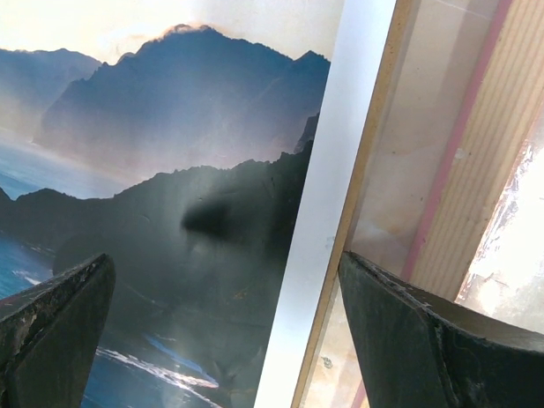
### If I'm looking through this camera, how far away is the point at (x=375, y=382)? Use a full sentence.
From the look of it, the point at (x=375, y=382) is 0.116 m from the camera.

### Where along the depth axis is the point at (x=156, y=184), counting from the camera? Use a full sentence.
The point at (x=156, y=184) is at a depth of 0.168 m.

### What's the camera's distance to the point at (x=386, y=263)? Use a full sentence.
The point at (x=386, y=263) appears at a camera distance of 0.149 m.

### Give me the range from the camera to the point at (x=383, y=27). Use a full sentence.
The estimated depth of the point at (x=383, y=27) from the camera is 0.128 m.

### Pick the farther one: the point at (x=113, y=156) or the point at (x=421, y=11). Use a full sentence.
Seen from the camera, of the point at (x=113, y=156) and the point at (x=421, y=11) the further one is the point at (x=113, y=156).

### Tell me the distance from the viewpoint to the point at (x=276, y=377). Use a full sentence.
In this image, the depth of the point at (x=276, y=377) is roughly 0.177 m.

